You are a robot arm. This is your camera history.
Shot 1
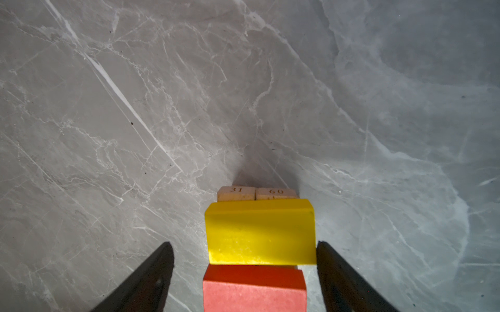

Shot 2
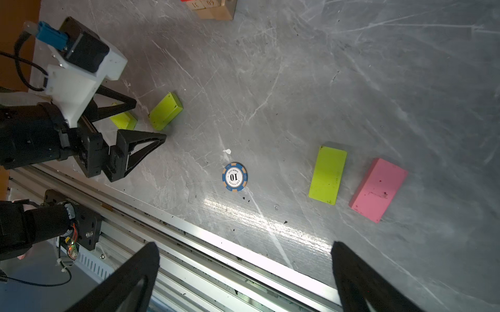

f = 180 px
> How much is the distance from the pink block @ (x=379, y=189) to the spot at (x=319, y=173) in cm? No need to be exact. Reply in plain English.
The distance separating the pink block @ (x=379, y=189) and the spot at (x=319, y=173) is roughly 6 cm.
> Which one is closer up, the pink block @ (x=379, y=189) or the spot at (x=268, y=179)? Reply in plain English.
From the camera's viewpoint, the closer of the pink block @ (x=379, y=189) and the spot at (x=268, y=179) is the pink block @ (x=379, y=189).
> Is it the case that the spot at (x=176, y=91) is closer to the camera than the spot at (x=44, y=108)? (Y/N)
N
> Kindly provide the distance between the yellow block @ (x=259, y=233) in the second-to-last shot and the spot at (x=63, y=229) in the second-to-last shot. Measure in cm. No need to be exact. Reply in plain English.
The segment joining the yellow block @ (x=259, y=233) in the second-to-last shot and the spot at (x=63, y=229) in the second-to-last shot has a length of 23 cm.
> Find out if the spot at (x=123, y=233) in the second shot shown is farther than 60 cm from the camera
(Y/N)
N
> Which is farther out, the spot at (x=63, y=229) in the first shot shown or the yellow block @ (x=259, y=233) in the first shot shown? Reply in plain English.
Measured from the camera, the farther of the spot at (x=63, y=229) in the first shot shown and the yellow block @ (x=259, y=233) in the first shot shown is the spot at (x=63, y=229) in the first shot shown.
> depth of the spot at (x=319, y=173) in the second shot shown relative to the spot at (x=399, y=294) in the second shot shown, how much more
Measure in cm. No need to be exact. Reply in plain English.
From the viewpoint, the spot at (x=319, y=173) in the second shot shown is farther than the spot at (x=399, y=294) in the second shot shown by approximately 15 cm.
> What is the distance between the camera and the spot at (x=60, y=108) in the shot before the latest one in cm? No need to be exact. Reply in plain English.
The spot at (x=60, y=108) in the shot before the latest one appears at a camera distance of 17 cm.
